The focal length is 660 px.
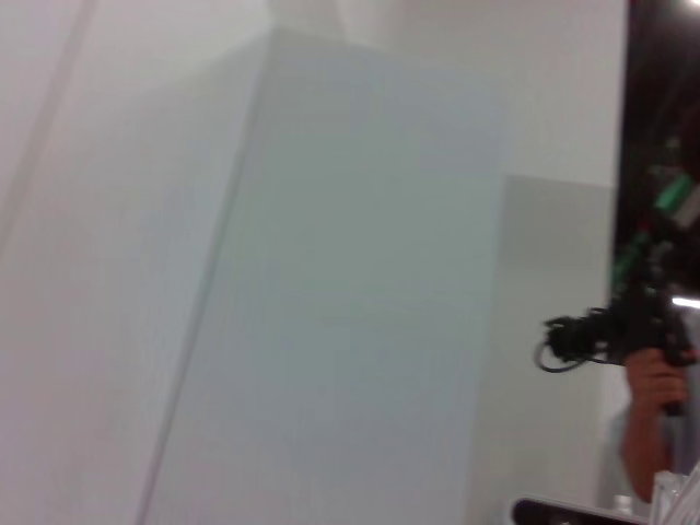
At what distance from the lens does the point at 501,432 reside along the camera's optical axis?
5.756 feet

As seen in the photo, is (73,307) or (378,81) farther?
(378,81)

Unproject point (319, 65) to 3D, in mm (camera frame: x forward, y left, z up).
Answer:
(1027, 35, 308)

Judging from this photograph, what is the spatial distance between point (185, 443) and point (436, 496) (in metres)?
0.32

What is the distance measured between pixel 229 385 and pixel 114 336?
18.6 centimetres

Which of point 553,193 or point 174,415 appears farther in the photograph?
point 553,193

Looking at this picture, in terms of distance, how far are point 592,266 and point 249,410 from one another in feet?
4.73

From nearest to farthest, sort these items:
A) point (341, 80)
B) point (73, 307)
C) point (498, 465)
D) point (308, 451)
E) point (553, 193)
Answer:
point (73, 307)
point (308, 451)
point (341, 80)
point (498, 465)
point (553, 193)

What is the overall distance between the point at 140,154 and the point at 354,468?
0.45 metres

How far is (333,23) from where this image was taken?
143.3cm

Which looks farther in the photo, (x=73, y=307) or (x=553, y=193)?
(x=553, y=193)

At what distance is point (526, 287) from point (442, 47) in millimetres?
834

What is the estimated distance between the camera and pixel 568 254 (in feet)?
6.57

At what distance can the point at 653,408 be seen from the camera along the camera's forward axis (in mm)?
907

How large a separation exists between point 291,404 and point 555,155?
1.53 metres

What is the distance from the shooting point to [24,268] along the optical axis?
1.863 ft

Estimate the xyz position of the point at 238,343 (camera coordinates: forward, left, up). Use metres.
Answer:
(0.879, 0.137, -0.104)

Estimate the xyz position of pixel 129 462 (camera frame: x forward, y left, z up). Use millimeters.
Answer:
(801, 254, -235)

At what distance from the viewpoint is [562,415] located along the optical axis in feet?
5.84

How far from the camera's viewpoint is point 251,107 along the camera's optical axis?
98.4cm

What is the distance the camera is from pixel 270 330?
88.4cm

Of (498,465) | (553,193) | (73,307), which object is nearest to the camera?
(73,307)

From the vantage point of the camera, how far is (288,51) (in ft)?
3.37
